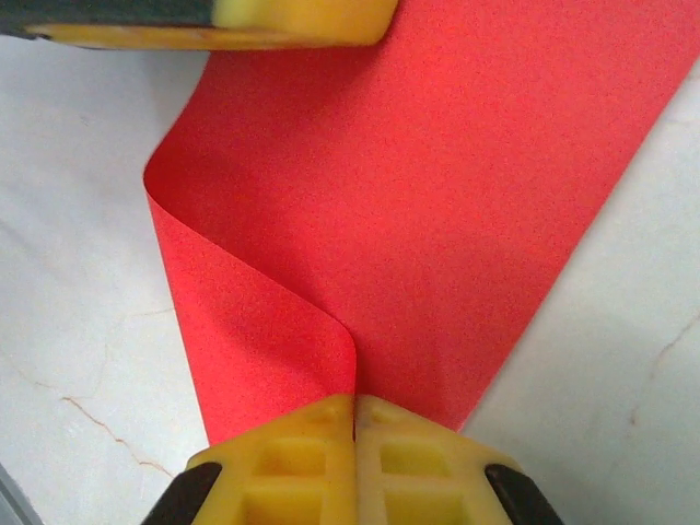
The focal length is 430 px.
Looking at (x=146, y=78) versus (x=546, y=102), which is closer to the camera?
(x=546, y=102)

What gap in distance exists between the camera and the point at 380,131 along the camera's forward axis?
0.089 meters

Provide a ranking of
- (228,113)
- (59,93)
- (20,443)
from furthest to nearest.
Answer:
(20,443) → (59,93) → (228,113)

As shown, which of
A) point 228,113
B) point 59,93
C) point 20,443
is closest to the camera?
point 228,113

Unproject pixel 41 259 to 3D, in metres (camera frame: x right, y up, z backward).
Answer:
(-0.119, 0.001, -0.165)

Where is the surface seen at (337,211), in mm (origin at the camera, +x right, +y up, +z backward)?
(-2, 11, -95)

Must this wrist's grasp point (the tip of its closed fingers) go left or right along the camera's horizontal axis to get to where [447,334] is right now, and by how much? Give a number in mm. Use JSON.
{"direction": "right", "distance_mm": 19}

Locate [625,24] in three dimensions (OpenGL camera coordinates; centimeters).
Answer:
(4.4, 3.8, -6.8)

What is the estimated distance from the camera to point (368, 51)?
0.292 ft

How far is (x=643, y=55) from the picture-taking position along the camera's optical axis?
2.65 inches

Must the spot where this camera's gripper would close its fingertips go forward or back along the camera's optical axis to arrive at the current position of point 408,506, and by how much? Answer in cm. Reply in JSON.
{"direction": "back", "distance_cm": 3.4}

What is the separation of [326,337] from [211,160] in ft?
0.179

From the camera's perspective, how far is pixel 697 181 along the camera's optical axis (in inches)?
2.58

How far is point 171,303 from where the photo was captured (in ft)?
0.424

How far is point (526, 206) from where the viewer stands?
78mm

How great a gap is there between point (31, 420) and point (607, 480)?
0.212 m

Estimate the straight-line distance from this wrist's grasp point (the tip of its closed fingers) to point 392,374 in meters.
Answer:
0.013

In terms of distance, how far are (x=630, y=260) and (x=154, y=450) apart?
0.144 m

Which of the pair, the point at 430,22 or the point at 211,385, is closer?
the point at 430,22

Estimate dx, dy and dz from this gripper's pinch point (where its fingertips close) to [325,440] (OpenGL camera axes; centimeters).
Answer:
(-0.5, 0.4, 2.3)

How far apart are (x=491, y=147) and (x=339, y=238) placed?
36mm

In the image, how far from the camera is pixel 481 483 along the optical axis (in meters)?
0.059

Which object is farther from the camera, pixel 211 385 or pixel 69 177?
pixel 69 177

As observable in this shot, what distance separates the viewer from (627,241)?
71 mm

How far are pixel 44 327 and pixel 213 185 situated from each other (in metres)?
0.112

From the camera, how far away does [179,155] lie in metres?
0.117

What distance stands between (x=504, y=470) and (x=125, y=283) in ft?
0.411
